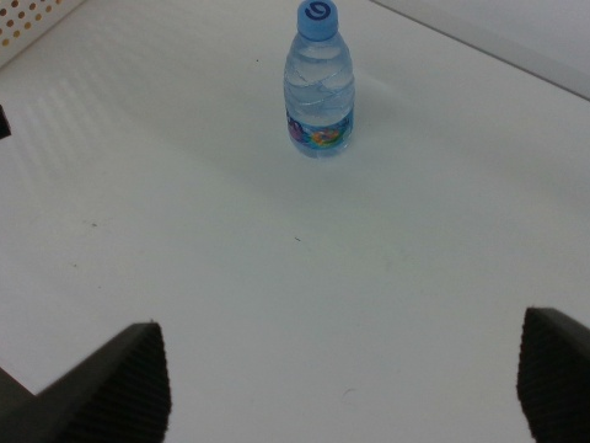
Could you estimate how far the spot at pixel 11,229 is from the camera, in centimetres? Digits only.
54
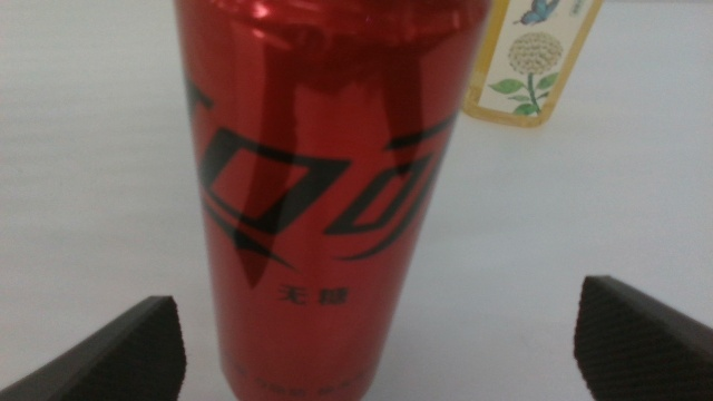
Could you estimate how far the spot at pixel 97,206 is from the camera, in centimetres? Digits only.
23
